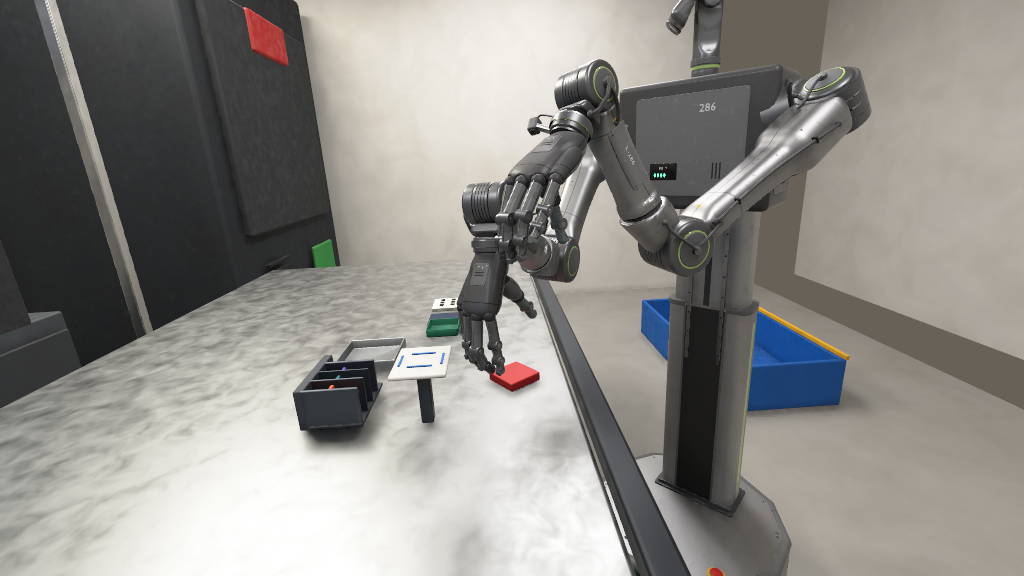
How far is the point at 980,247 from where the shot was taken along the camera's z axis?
300.6cm

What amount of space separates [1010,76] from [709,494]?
11.250 ft

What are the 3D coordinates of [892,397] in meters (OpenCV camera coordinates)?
(2.102, 0.605, 2.466)

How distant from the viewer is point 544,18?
154.76 inches

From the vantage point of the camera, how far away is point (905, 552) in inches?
60.61

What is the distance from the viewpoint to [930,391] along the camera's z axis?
2504mm

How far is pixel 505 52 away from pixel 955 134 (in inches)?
135.27

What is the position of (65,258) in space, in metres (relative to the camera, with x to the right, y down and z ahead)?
(-2.502, -0.165, 2.502)

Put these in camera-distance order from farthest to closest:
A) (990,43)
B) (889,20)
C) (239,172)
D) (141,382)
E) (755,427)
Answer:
(889,20), (990,43), (239,172), (755,427), (141,382)

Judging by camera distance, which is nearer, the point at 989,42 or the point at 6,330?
the point at 6,330

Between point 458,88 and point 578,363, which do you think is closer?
point 578,363

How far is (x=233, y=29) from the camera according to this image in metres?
2.597

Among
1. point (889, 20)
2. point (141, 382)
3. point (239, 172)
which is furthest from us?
point (889, 20)

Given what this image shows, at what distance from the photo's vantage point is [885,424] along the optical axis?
2.236 m

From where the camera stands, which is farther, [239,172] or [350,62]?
[350,62]

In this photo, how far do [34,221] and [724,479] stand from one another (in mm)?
3568

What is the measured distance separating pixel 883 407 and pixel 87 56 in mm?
4483

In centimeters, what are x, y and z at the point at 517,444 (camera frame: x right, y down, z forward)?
(1.0, 29.8, 84.9)

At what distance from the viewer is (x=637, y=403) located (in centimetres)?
254.1

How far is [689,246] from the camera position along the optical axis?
30.35 inches

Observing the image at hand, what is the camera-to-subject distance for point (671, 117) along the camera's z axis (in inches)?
40.88

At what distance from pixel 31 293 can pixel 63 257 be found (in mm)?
309

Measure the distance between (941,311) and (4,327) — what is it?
533.6cm
